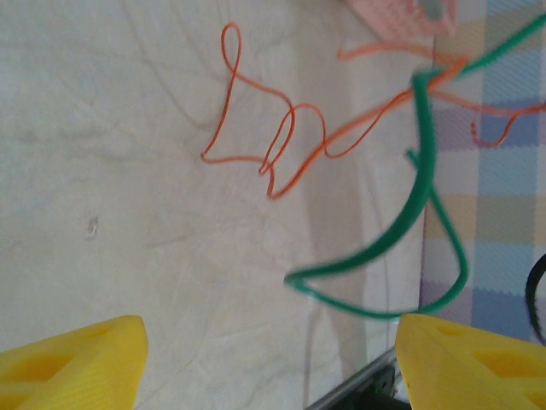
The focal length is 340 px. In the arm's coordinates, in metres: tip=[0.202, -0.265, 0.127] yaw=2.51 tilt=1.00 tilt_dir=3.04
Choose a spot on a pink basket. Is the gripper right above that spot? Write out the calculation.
Pink basket: pixel (395, 19)
Spot straight below the gripper: (85, 280)
Offset right in the picture: about 0.303 m
Offset up in the picture: about 0.236 m
Picture right, in the arm's axes = (cos(yaw), sin(yaw)) = (cos(2.51), sin(2.51)) = (-0.807, 0.590)
Picture up, in the arm's axes = (-sin(yaw), cos(yaw)) = (-0.590, -0.807)
Move = offset right * picture right + offset up * picture up = 0.303 * (-0.807, 0.590) + 0.236 * (-0.590, -0.807) = (-0.384, -0.012) m
Target = tip + move = (0.202, -0.265) + (-0.384, -0.012) = (-0.182, -0.277) m
Distance to move = sqrt((-0.384)^2 + (-0.012)^2) = 0.384 m
Lined up (within 0.02 m)? 0.384 >= 0.02, so no
